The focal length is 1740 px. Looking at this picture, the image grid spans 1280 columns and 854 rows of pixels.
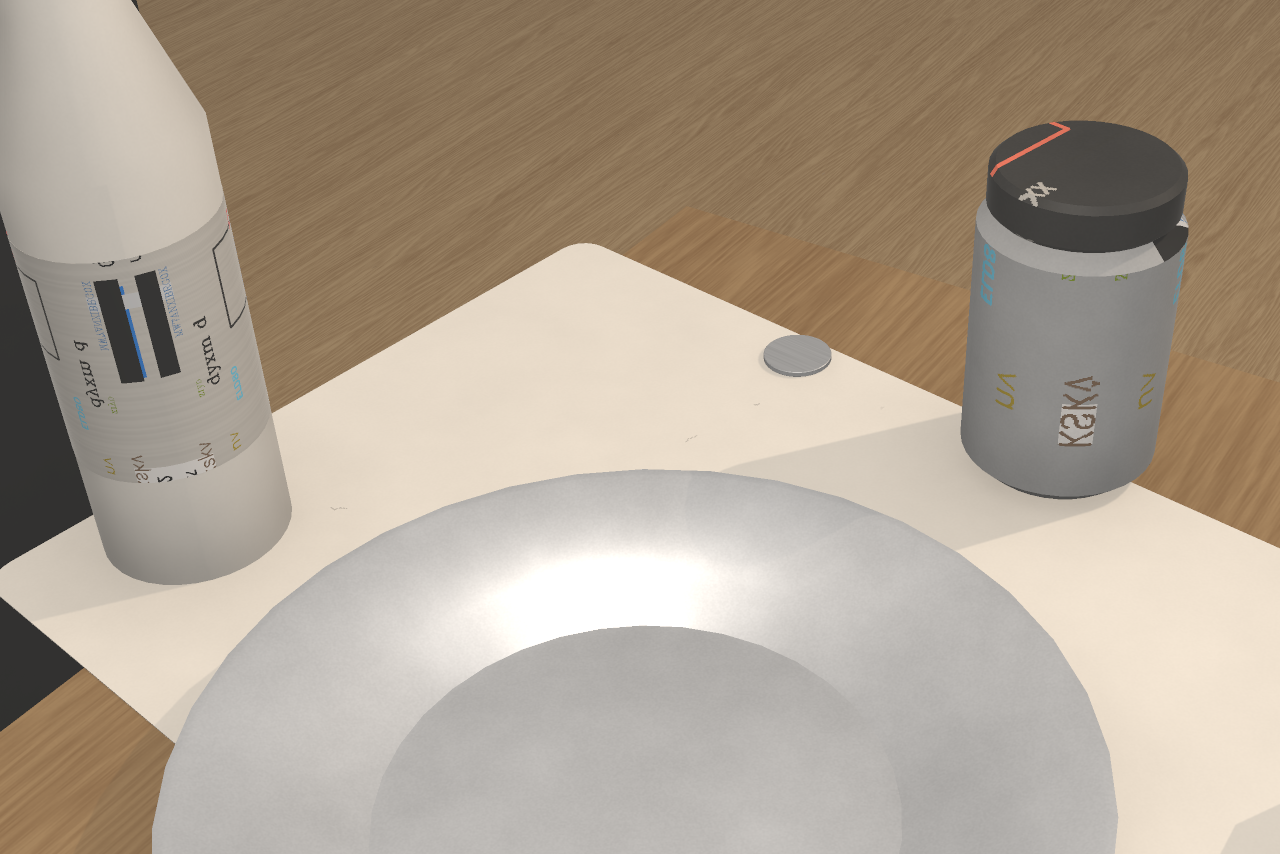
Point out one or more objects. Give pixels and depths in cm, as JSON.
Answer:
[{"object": "coin", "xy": [797, 355], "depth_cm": 61.4}]

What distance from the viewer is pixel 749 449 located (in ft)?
1.885

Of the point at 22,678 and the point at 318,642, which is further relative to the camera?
the point at 22,678

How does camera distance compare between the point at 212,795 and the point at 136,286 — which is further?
the point at 136,286

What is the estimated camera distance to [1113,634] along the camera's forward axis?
496 mm

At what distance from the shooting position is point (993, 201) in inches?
19.82

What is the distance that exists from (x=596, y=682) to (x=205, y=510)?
0.132 m

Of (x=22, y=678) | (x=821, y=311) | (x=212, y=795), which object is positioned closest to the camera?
(x=212, y=795)

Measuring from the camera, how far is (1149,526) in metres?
0.533

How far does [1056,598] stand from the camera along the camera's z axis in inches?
20.04

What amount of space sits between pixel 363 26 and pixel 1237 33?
4.129 ft

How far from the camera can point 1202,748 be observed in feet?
1.508

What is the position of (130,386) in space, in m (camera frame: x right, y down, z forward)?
(-0.144, -0.011, 0.490)

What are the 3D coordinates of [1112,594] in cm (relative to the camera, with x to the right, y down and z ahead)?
(13.8, 4.9, 50.9)

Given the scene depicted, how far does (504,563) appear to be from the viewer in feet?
1.685

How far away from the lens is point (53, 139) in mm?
449

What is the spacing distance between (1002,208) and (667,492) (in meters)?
0.129

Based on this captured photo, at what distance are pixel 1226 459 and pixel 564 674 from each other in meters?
0.228
